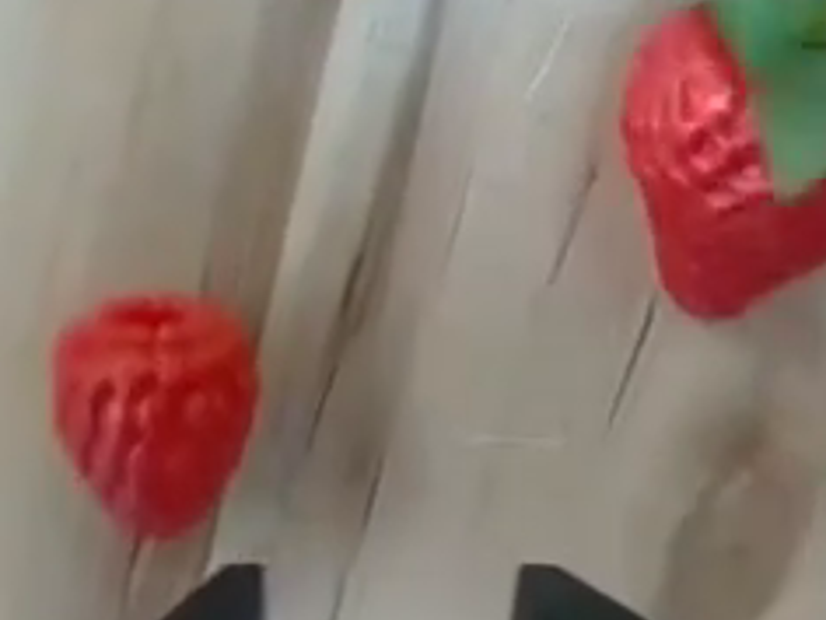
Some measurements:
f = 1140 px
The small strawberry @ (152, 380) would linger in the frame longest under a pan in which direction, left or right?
left
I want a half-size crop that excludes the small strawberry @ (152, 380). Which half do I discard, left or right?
left
